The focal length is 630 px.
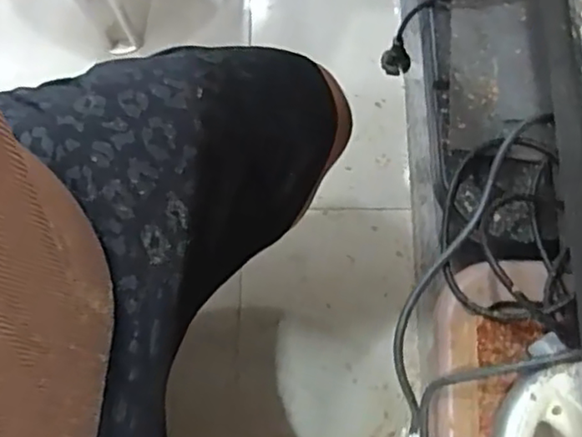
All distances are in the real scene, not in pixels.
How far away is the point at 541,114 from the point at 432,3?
0.15 m

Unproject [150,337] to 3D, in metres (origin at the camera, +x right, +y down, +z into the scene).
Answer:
(-0.111, 0.095, 0.521)

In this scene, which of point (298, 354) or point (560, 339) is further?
point (298, 354)

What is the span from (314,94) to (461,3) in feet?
0.58

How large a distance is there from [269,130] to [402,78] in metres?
0.48

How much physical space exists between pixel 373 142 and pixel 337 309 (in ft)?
0.88

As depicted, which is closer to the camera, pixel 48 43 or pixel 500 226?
pixel 500 226

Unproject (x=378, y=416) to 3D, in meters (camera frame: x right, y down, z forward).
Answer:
(0.124, 0.277, 0.899)

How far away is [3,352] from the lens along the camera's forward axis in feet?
1.13

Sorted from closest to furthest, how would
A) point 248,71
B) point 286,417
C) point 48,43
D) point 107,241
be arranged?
point 107,241
point 248,71
point 286,417
point 48,43

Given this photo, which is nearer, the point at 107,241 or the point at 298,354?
the point at 107,241

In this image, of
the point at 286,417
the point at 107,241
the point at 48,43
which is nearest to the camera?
the point at 107,241

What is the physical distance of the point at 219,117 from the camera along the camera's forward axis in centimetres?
56.2

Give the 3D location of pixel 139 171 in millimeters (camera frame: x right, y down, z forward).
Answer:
(-125, -39, 532)

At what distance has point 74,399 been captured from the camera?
43.6 centimetres

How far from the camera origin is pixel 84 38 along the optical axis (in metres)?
1.14

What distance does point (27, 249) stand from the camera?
0.35 meters

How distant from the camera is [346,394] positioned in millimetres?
912

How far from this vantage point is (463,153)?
0.57 m

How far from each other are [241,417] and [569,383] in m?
0.57

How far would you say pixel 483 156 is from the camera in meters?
0.56

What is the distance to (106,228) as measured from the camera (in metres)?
0.52

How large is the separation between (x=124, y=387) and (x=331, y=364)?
1.511ft
